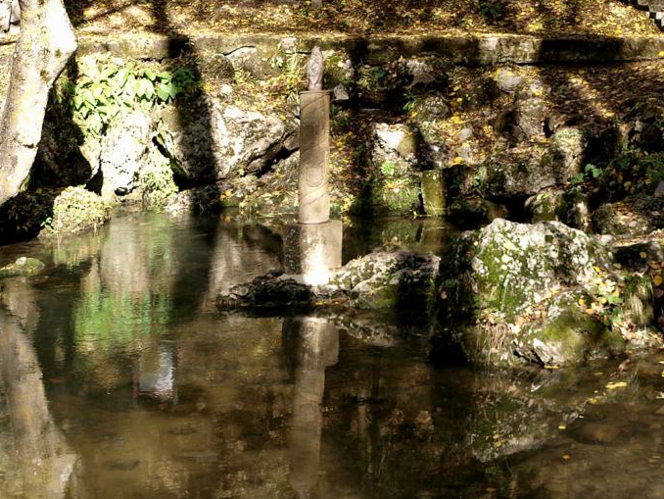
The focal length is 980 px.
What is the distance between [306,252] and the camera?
420 inches

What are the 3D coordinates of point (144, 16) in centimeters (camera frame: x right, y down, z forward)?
(-350, -436, 1860)

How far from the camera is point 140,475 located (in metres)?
6.37

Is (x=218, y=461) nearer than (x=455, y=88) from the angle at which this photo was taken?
Yes

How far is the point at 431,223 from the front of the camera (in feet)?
47.8

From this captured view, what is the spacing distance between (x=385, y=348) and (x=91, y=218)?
7.56 m

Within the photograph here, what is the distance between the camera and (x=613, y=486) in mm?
5934

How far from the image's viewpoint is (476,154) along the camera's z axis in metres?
15.9

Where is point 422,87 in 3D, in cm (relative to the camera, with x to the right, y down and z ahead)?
(156, -279, 1689)

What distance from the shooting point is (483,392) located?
776 centimetres

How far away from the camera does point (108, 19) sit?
18.4m

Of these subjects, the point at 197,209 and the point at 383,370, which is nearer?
the point at 383,370

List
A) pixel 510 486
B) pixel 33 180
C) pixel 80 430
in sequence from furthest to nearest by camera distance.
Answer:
pixel 33 180, pixel 80 430, pixel 510 486

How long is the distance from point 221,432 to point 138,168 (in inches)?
406

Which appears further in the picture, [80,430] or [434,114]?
[434,114]

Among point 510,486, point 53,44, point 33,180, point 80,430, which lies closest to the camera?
point 510,486

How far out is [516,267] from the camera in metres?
8.70

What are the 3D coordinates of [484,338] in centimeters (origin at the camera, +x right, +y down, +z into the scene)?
(132, 77, 847)

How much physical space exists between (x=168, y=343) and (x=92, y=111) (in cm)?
806

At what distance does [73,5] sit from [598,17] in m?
9.87

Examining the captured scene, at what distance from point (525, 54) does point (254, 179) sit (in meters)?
5.19

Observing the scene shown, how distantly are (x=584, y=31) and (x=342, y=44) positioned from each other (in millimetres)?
4428

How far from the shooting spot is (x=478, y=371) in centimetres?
827
